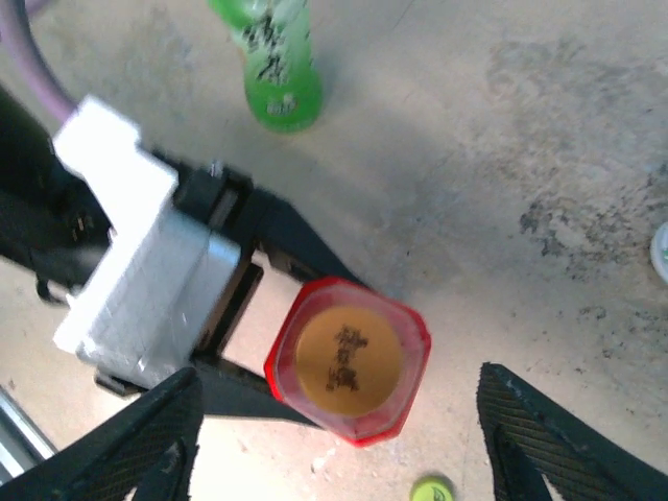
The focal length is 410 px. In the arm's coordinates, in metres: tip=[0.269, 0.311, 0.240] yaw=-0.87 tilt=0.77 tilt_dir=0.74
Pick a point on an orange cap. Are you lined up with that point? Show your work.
Orange cap: at (348, 360)
Going straight down, the gripper lands at: (342, 385)
Error right in the picture ≈ 0.002 m
Error up in the picture ≈ 0.006 m
Picture right, in the arm's axes = (cos(yaw), sin(yaw)) = (cos(-0.87), sin(-0.87)) = (0.645, -0.764)
Picture up, in the arm's axes = (-sin(yaw), cos(yaw)) = (0.764, 0.645)
Move = error right · picture right + error up · picture up = 0.002 · (0.645, -0.764) + 0.006 · (0.764, 0.645) = (0.006, 0.002) m
Goal = tip + move = (0.269, 0.311) + (0.006, 0.002) = (0.275, 0.313) m
Distance to move = √(0.006² + 0.002²) = 0.006 m
Lined up (within 0.02 m)? 0.006 < 0.02, so yes
